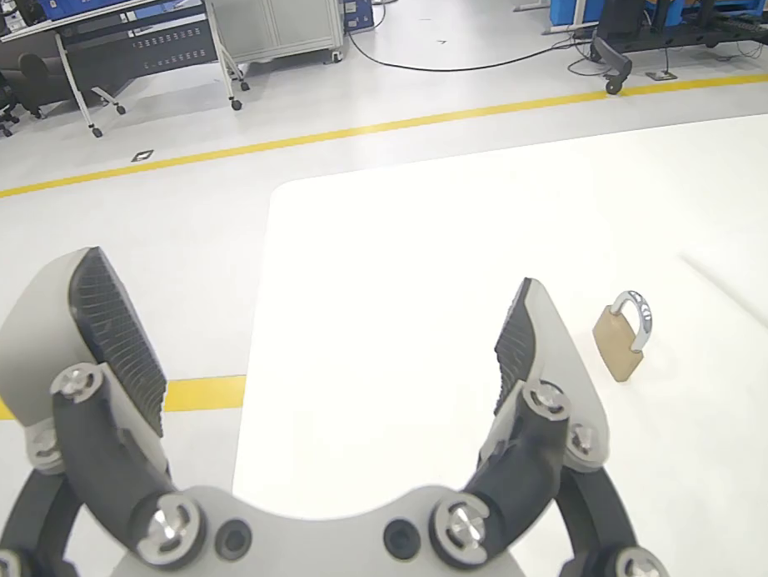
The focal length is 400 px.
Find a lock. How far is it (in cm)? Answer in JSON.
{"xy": [621, 338], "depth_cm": 27.3}
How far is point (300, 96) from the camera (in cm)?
269.0
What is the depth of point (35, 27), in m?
2.426
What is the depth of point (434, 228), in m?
0.423
